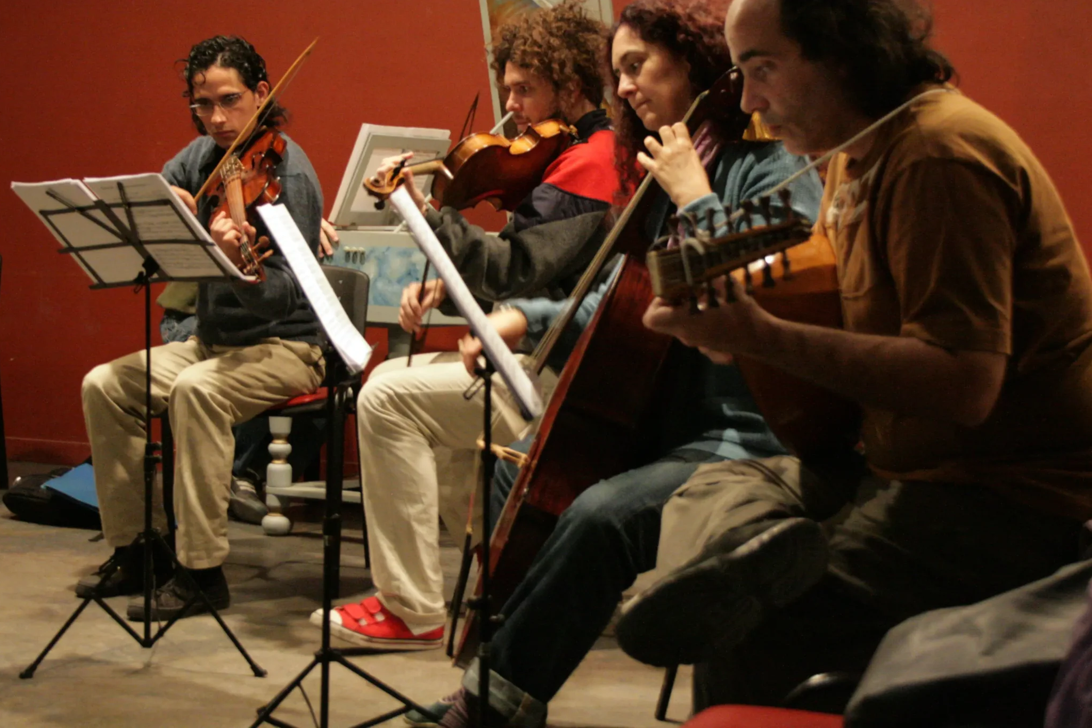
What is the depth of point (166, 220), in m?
2.568
